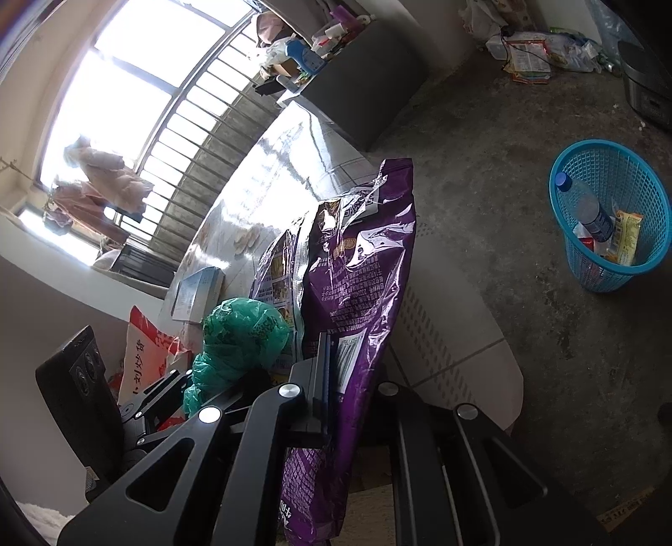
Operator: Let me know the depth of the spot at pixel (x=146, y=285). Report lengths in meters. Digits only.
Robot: 1.399
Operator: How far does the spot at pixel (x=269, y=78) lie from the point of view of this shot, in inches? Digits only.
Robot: 53.5
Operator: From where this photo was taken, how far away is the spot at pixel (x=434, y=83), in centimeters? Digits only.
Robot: 90.4
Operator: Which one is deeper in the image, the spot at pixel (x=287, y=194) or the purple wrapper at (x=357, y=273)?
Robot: spot at pixel (x=287, y=194)
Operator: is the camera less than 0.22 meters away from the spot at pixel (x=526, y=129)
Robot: no
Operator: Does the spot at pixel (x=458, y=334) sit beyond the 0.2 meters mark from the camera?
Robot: no
